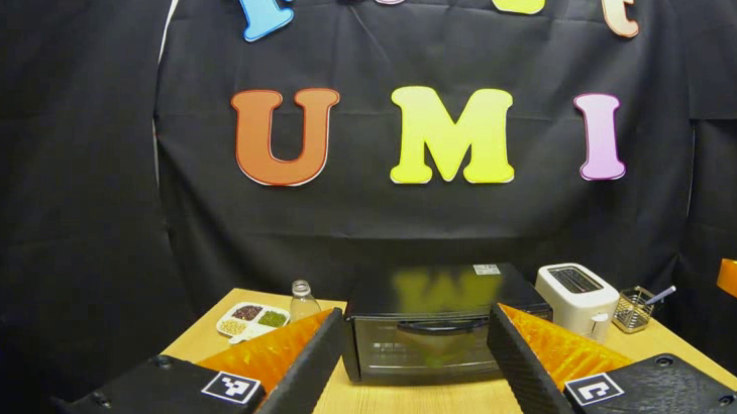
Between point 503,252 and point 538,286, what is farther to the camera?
point 503,252

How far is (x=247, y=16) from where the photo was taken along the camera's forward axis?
2.521 ft

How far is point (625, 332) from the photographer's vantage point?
491mm

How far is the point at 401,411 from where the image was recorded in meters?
0.43

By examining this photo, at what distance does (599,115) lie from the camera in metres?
0.72

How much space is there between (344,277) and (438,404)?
0.50 meters

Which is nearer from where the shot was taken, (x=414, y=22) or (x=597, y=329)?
(x=597, y=329)

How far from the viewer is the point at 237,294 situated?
84.4 centimetres

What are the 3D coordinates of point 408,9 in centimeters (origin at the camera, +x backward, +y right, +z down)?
(-75.3, 9.1, -63.6)

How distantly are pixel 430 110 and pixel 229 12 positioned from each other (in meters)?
0.73

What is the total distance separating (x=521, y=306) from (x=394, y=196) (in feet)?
1.59

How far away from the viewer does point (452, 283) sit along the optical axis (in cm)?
54.0

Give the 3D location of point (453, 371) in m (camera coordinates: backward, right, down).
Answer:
(-0.466, 0.128, 0.320)

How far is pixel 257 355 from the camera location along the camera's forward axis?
0.10 meters

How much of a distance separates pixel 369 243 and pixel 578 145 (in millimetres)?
677

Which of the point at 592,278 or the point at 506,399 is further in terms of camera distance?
the point at 592,278

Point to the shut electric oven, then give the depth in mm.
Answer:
(427, 333), 424 mm

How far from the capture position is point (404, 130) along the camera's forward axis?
0.82 m
